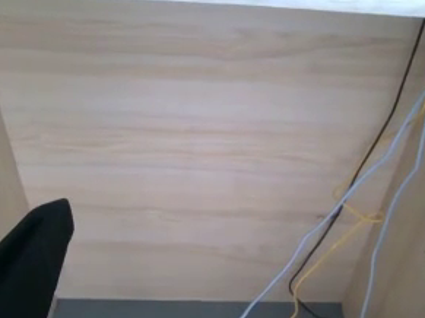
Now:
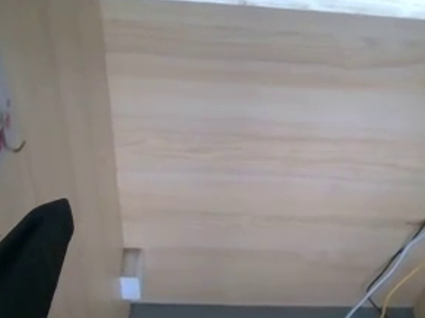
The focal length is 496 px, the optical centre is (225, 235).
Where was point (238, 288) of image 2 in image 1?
[161, 282]
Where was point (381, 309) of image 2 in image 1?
[309, 305]
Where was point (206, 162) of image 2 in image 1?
[103, 155]
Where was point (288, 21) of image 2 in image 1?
[155, 13]
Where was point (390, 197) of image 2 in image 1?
[295, 190]
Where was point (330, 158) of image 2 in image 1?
[226, 150]
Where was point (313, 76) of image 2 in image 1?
[191, 68]
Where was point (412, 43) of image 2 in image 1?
[285, 33]
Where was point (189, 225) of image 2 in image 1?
[99, 218]
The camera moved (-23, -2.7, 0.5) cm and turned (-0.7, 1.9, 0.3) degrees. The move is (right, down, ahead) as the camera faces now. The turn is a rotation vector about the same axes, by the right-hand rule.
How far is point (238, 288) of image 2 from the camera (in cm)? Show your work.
Same point in image 1: (161, 282)
Lens distortion: small
With the camera's turn undone = (161, 282) rotated by (0.7, -1.9, -0.3) degrees = (145, 276)
Disparity in x = 145 - 238 = -93 px
Pixels from centre = 145 - 225 = -80 px
Depth = (focal length * move right - pixels from centre * move ahead) / disparity = (496 * (-23) - (-80) * 0.5) / (-93) = (-11408 - (-40)) / (-93) = -11368 / (-93) = 122.2 cm
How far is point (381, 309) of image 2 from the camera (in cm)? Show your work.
Same point in image 1: (309, 305)
Lens distortion: small
With the camera's turn undone = (309, 305) rotated by (0.7, -1.9, -0.3) degrees = (292, 298)
Disparity in x = 292 - 381 = -89 px
Pixels from centre = 292 - 225 = 67 px
Depth = (focal length * move right - pixels from centre * move ahead) / disparity = (496 * (-23) - 67 * 0.5) / (-89) = (-11408 - 33.5) / (-89) = -11441.5 / (-89) = 128.6 cm
